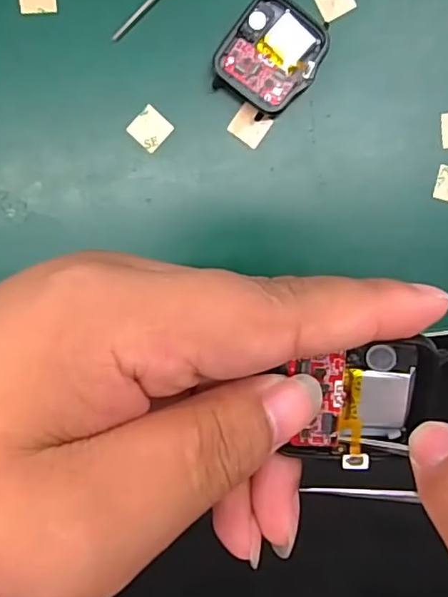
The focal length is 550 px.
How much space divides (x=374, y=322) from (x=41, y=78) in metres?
0.19

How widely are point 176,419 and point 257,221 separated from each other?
14.6 centimetres

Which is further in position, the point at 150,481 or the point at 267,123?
the point at 267,123

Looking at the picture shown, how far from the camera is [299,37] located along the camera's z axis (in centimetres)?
22.9

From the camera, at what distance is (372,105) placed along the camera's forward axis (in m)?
0.24

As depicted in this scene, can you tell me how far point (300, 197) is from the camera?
249 millimetres

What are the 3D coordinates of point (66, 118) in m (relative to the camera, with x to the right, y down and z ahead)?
(-0.069, -0.079, 0.240)

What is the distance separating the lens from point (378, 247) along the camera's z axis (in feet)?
0.84

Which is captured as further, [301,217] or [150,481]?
[301,217]

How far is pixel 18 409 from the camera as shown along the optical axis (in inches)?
3.97

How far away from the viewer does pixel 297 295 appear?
12.0 cm

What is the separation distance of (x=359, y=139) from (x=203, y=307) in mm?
166

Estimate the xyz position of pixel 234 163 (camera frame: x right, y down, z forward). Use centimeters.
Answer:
(0.5, -6.0, 24.4)

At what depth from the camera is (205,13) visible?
0.23 metres

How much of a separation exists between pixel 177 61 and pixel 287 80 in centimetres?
4.9

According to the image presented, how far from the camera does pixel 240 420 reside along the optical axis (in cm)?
12.6

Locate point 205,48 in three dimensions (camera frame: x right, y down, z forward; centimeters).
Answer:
(-0.8, -10.8, 23.5)

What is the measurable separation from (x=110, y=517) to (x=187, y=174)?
0.17 meters

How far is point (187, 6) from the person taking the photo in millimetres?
232

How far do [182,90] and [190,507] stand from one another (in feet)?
0.60

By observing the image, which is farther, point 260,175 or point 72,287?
point 260,175
